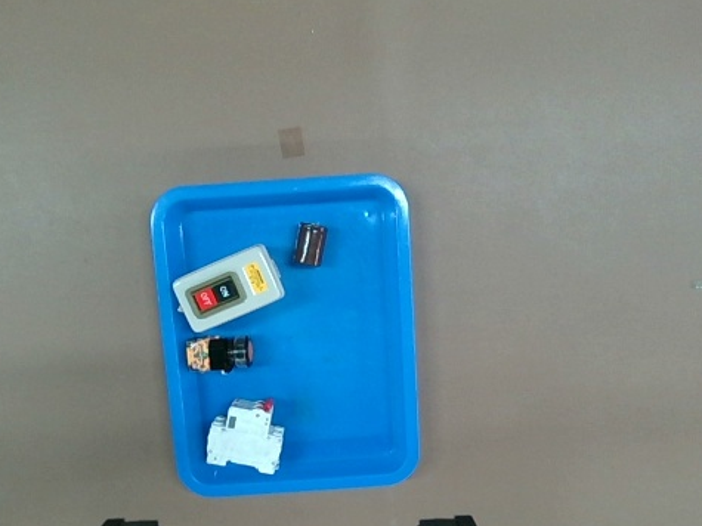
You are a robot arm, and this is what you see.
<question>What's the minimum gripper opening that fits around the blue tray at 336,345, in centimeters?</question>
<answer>about 26.1 centimeters</answer>
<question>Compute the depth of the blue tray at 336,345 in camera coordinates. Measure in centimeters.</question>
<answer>about 63.1 centimeters</answer>
